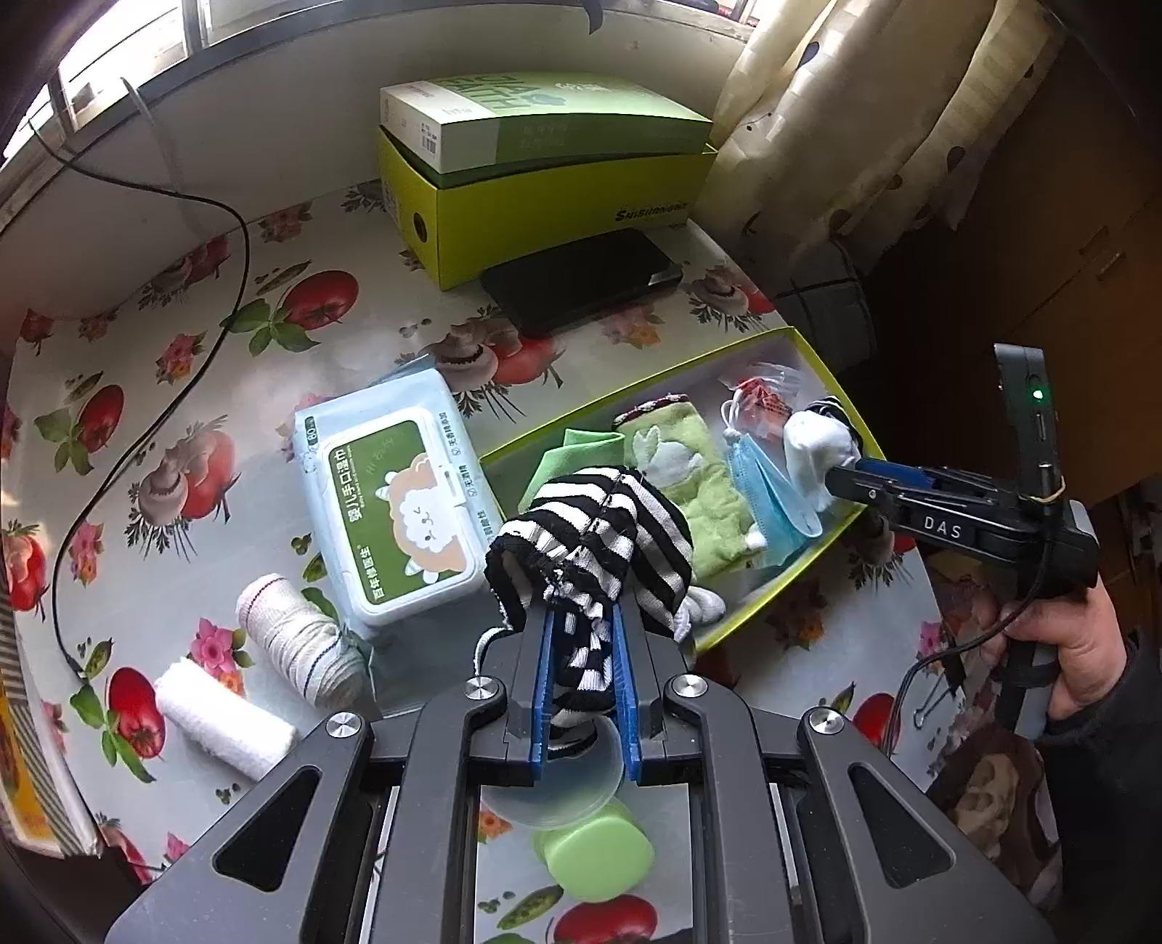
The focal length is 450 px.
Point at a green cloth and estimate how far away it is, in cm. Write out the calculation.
Position in the image: (672, 447)
Edge pixels: (647, 409), (730, 564)
Size in the image = sqrt((730 - 647)**2 + (564 - 409)**2) = 176 px
True size ~ 10.2 cm
Distance = focal length * true size / size in the image = 450 * 10.2 / 176 = 26.1 cm
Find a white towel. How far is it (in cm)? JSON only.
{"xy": [244, 735], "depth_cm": 16.6}
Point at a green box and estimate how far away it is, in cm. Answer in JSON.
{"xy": [462, 231], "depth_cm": 27.1}
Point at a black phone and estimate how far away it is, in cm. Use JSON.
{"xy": [550, 290], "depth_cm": 32.3}
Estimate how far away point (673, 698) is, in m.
0.075
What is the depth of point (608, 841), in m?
0.159
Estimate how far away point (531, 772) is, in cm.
6.7
